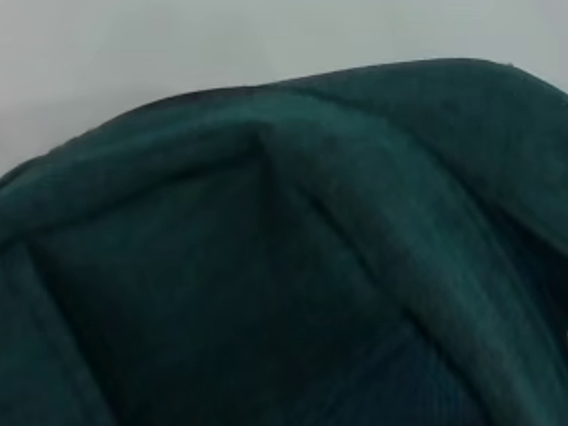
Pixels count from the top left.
In this image, which is closer: point (x=207, y=83) or point (x=14, y=121)?
1) point (x=14, y=121)
2) point (x=207, y=83)
-> 1
How far away from the viewer does point (x=139, y=34) sit?
1) 283 mm
2) 192 mm
3) 612 mm
4) 416 mm
-> 4
Please give distance of point (x=448, y=51) from point (x=15, y=25).
1) 570 mm
2) 395 mm
3) 274 mm
4) 823 mm
-> 3
What's the as-the-crow-flies distance from point (x=143, y=44) to point (x=139, y=34) in millimetres?
-> 4 mm
Give me the direct distance from point (x=96, y=8) to point (x=207, y=83).
1) 13 mm
2) 27 mm
3) 6 mm
4) 54 mm
-> 4
